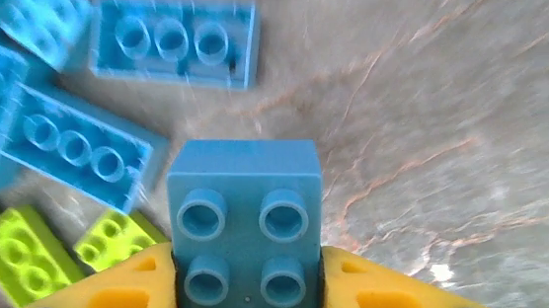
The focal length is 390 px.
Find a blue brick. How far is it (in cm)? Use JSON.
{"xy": [244, 198], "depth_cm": 7.8}
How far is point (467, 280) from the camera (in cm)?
16.0
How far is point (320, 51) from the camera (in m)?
0.16
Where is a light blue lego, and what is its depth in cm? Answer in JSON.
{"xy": [93, 150], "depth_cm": 15.9}
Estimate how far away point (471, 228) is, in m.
0.16
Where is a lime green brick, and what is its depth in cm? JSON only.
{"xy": [18, 249], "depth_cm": 18.2}
